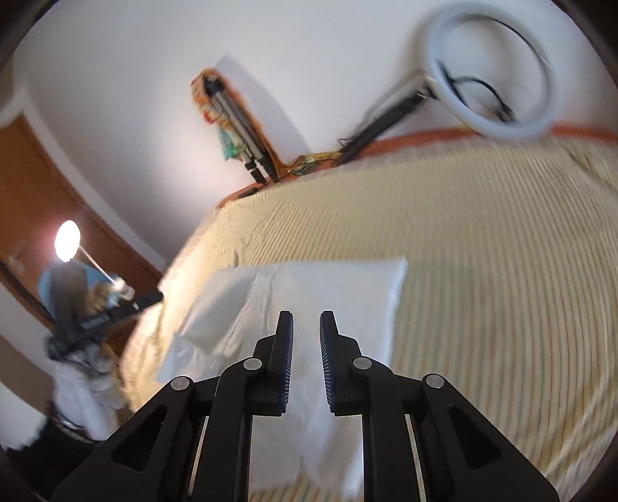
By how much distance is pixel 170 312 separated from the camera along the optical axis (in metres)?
0.41

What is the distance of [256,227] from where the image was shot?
0.44m

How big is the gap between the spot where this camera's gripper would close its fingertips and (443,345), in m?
0.11

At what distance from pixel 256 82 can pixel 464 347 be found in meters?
0.54

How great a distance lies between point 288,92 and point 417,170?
302mm

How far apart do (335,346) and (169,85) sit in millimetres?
682

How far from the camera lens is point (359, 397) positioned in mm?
63

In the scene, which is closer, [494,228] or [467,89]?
[494,228]

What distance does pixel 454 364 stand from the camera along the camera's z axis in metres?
0.13

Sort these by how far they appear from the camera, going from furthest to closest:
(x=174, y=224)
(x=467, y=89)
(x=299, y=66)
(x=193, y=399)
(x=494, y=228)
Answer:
(x=174, y=224), (x=299, y=66), (x=467, y=89), (x=494, y=228), (x=193, y=399)

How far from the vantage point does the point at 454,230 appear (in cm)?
20.0

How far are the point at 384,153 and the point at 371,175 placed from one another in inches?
2.77

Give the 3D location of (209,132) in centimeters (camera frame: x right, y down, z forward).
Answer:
(-25.0, -31.6, 53.6)

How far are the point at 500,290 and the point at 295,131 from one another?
47.9 cm

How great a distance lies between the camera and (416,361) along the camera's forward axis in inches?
5.99

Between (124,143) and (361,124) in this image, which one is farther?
(124,143)

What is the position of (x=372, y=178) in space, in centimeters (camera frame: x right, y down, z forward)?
(10.5, -11.2, 33.8)

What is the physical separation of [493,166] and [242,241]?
0.42 meters

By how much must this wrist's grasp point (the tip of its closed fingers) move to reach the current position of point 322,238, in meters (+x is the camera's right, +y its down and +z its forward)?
(0.024, -0.055, 0.183)

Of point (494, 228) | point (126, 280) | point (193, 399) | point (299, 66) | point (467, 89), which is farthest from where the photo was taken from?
point (126, 280)

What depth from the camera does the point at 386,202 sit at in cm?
28.7

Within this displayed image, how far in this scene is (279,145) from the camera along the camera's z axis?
51.4 cm

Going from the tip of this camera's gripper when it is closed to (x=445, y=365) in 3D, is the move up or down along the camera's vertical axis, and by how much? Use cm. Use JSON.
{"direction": "down", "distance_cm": 4.6}

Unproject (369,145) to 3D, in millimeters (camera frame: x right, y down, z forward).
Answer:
(116, -191, 383)

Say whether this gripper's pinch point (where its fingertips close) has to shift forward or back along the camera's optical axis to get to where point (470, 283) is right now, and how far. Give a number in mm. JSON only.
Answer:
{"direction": "forward", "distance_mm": 32}

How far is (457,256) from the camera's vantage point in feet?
0.60

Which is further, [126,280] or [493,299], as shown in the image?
[126,280]
